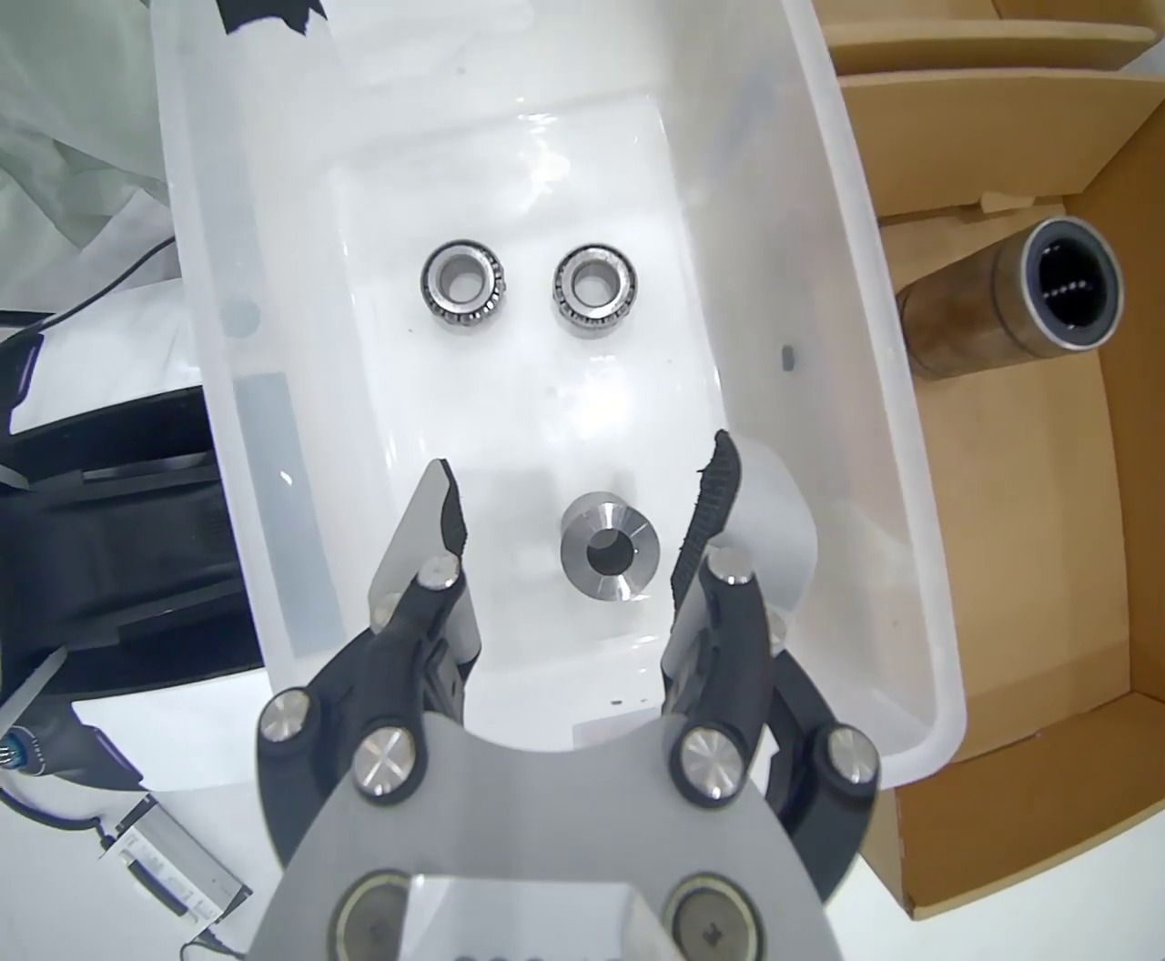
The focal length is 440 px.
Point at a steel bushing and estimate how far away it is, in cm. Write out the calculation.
Position in the image: (462, 281)
Opposite edges: (439, 247), (486, 319)
Apparent span = sqrt((486 - 439)^2 + (319 - 247)^2) = 86 px
Real span: about 3.8 cm
Distance from the camera = focal length * real span / apparent span = 440 * 3.8 / 86 = 19.4 cm
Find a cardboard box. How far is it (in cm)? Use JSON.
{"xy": [1029, 635], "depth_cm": 21.1}
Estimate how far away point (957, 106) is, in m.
0.15
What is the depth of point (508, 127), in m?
0.21
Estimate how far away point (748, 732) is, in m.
0.06
